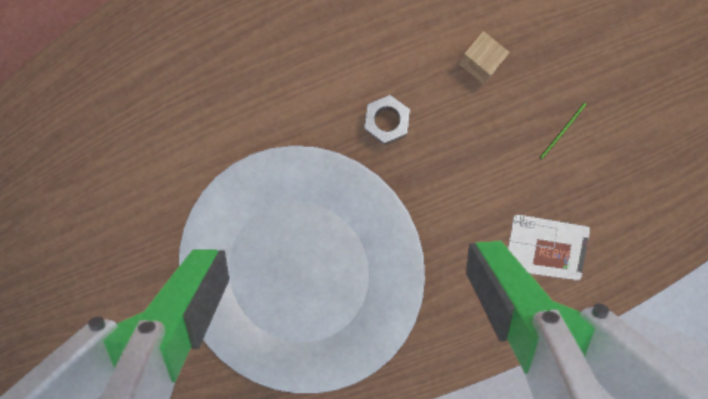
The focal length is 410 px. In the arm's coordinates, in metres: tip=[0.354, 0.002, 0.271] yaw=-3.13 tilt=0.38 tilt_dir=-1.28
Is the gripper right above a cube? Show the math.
Cube: pixel (483, 57)
Where the gripper would land: (375, 222)
Offset right in the picture ≈ 0.106 m
Offset up in the picture ≈ 0.149 m
Picture right, in the arm's axes = (cos(yaw), sin(yaw)) = (cos(-3.13), sin(-3.13)) = (-1.000, -0.012)
Picture up, in the arm's axes = (-sin(yaw), cos(yaw)) = (0.012, -1.000)
Move = offset right * picture right + offset up * picture up = 0.106 * (-1.000, -0.012) + 0.149 * (0.012, -1.000) = (-0.104, -0.150) m
Goal = tip + move = (0.354, 0.002) + (-0.104, -0.150) = (0.250, -0.148) m
Distance to move = sqrt((-0.104)^2 + (-0.150)^2) = 0.183 m
Lined up (within 0.02 m)? 0.183 >= 0.02, so no
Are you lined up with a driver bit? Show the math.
Driver bit: pixel (562, 131)
Where the gripper would land: (375, 222)
Offset right in the picture ≈ 0.190 m
Offset up in the picture ≈ 0.083 m
Picture right, in the arm's axes = (cos(yaw), sin(yaw)) = (cos(-3.13), sin(-3.13)) = (-1.000, -0.012)
Picture up, in the arm's axes = (-sin(yaw), cos(yaw)) = (0.012, -1.000)
Move = offset right * picture right + offset up * picture up = 0.190 * (-1.000, -0.012) + 0.083 * (0.012, -1.000) = (-0.189, -0.085) m
Goal = tip + move = (0.354, 0.002) + (-0.189, -0.085) = (0.165, -0.083) m
Distance to move = sqrt((-0.189)^2 + (-0.085)^2) = 0.207 m
Lined up (within 0.02 m)? 0.207 >= 0.02, so no
